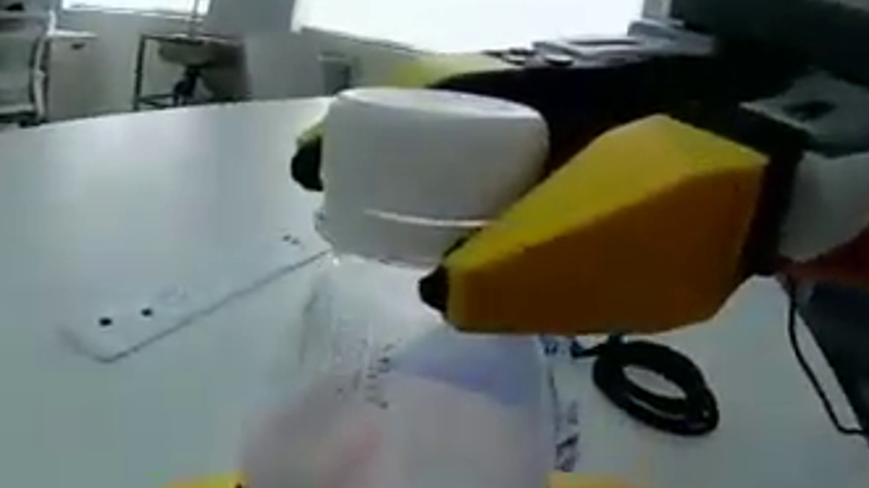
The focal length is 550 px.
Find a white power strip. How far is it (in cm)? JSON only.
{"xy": [122, 326], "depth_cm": 34.2}
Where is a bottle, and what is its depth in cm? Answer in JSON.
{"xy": [402, 444], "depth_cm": 7.7}
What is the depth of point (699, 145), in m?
0.069
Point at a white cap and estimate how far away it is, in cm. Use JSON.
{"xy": [423, 163], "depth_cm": 6.8}
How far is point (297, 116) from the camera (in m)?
1.194
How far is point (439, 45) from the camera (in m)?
2.591
